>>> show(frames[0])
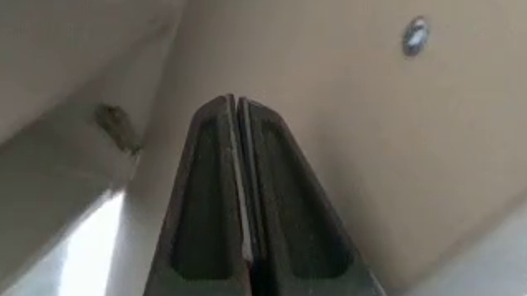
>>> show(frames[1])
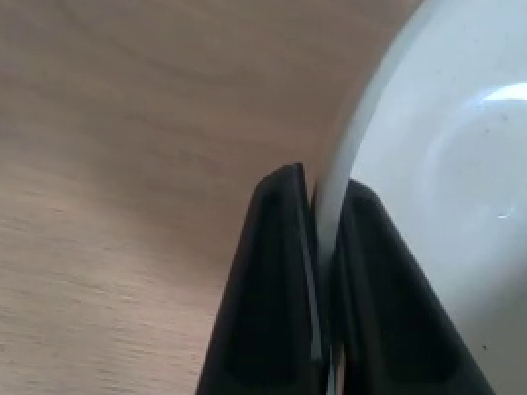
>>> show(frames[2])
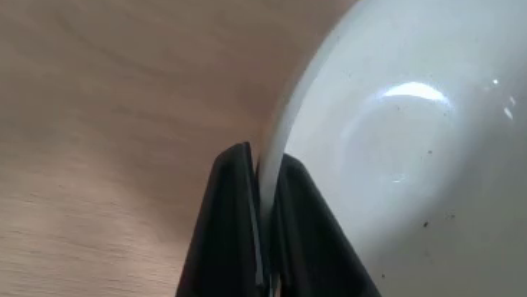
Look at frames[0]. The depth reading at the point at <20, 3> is 42.1 centimetres.
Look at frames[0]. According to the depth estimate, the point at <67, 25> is 43.0 centimetres from the camera.
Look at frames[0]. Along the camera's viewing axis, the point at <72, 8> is 44.4 centimetres out.
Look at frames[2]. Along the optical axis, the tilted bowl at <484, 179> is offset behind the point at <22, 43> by 3.9 centimetres.
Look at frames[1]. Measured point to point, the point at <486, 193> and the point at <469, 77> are 3.1 centimetres apart.
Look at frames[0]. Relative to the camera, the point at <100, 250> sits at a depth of 70.3 centimetres.
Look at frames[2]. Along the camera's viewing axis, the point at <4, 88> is 12.7 centimetres out.
